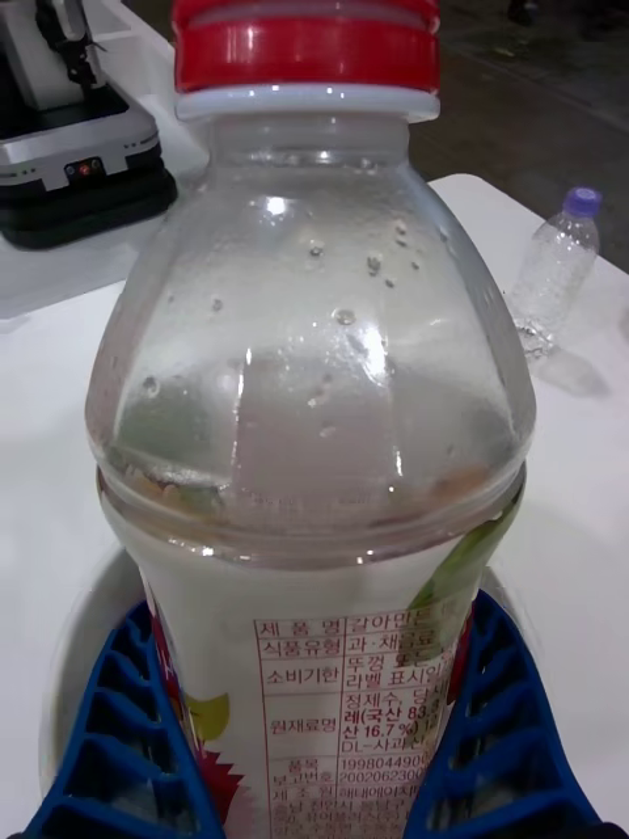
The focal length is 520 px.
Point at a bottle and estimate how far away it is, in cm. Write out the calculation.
Location: (560, 257)
Edge pixels: (526, 257), (581, 284)
Size in pixels = √((581 - 526)² + (284 - 257)²) = 61 px
Actual size ≈ 6.4 cm
Distance from the camera = focal length × actual size / size in pixels = 520 × 6.4 / 61 = 54.6 cm
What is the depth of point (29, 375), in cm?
61.1
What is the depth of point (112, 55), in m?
2.397
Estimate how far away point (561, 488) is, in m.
0.534
